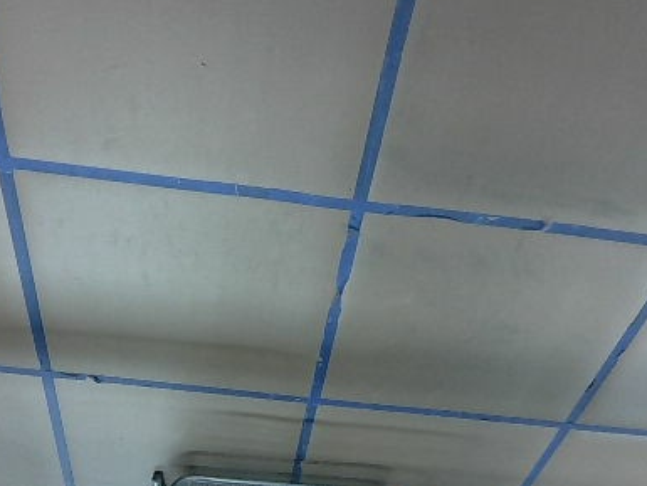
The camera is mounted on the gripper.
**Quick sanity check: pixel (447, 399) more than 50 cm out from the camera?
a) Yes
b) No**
a

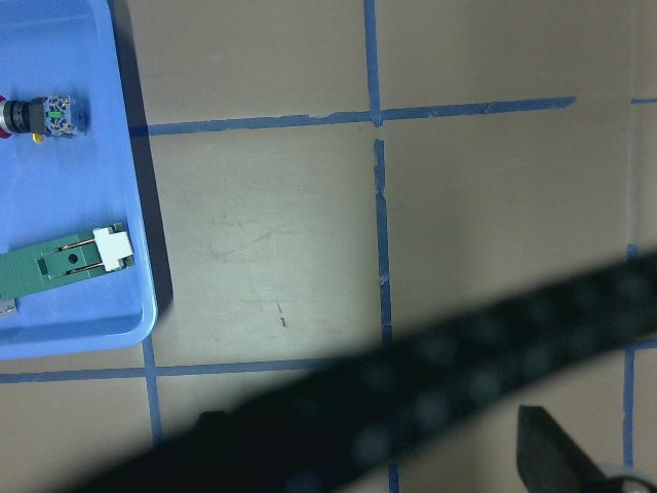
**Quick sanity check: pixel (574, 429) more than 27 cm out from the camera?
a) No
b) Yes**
b

